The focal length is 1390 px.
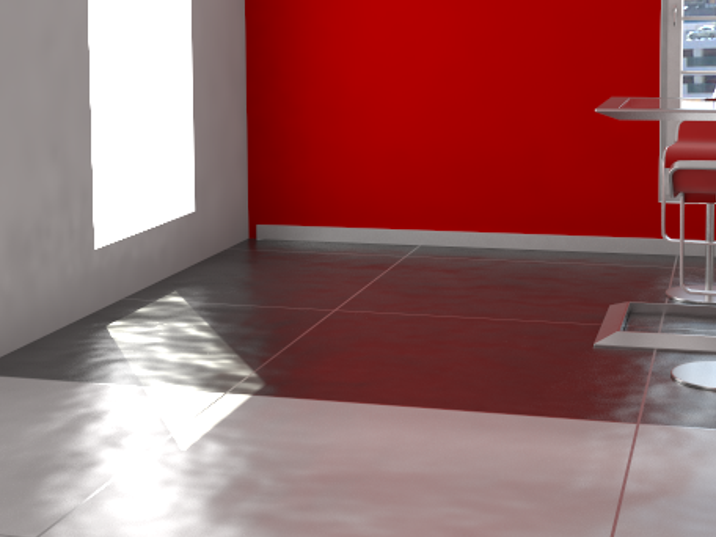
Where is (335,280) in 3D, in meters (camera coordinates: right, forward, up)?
(-0.12, 7.40, -0.06)

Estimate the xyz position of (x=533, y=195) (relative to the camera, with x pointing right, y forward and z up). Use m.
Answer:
(1.03, 8.25, 0.43)

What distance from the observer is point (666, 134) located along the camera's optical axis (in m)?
8.10

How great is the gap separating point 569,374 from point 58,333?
7.44 ft

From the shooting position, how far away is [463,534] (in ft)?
12.7

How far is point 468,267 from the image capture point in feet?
25.4

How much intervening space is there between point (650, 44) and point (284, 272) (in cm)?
245

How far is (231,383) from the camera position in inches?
212

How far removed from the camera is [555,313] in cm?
660

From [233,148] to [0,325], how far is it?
2888mm

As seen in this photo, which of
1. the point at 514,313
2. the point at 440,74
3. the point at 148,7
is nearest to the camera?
the point at 514,313

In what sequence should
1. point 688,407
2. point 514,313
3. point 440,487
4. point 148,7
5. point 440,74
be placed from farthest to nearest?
point 440,74 > point 148,7 > point 514,313 > point 688,407 > point 440,487

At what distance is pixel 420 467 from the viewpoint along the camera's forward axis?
443cm

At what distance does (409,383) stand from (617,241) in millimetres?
3125

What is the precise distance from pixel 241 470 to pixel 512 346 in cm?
189

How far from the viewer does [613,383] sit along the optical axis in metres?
5.38

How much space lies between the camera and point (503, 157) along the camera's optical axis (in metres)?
8.26

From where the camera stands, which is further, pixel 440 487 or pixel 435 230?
pixel 435 230

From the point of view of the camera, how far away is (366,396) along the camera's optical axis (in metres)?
5.21

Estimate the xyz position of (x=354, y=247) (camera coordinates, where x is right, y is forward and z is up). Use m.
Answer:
(-0.02, 8.41, 0.13)

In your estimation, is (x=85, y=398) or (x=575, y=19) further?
(x=575, y=19)

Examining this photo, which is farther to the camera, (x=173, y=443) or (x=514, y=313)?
(x=514, y=313)

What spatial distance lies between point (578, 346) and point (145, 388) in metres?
1.86
